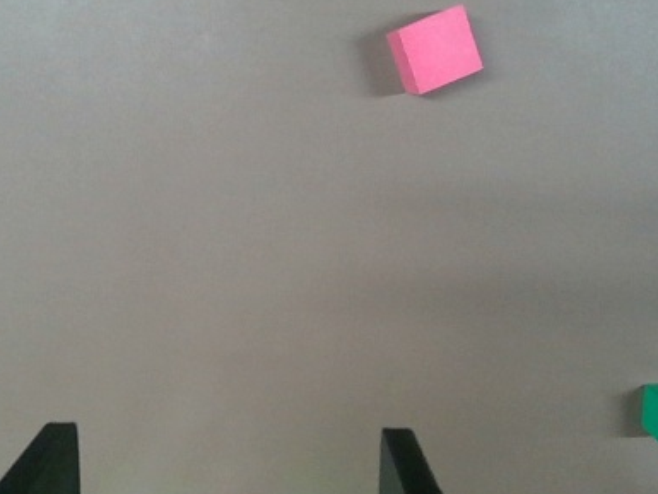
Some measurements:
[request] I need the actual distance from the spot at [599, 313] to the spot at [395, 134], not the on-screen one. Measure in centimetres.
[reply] 28.8 centimetres
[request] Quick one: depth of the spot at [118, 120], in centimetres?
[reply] 62.5 centimetres
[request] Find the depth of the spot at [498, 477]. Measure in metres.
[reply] 0.759 metres
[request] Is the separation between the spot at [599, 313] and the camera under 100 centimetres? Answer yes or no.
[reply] yes
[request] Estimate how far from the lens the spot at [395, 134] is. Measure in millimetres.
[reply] 651 millimetres
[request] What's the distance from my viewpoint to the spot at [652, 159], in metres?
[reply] 0.679 metres
